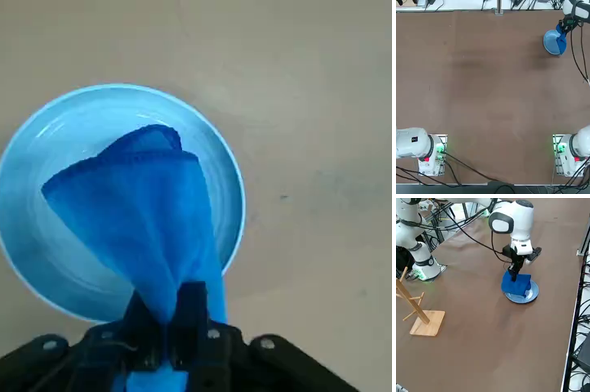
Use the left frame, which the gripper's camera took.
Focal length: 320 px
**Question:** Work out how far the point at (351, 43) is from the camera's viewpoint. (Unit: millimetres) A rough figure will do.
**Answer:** 271 millimeters

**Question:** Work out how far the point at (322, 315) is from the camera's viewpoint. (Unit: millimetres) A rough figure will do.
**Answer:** 321 millimeters

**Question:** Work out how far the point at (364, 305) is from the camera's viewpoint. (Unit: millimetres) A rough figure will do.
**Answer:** 325 millimeters

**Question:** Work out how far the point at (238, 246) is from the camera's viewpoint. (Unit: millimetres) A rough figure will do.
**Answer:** 269 millimeters

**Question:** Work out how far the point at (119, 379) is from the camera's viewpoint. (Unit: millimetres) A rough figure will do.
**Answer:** 81 millimeters

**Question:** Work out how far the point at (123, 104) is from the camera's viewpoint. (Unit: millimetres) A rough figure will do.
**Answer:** 247 millimeters

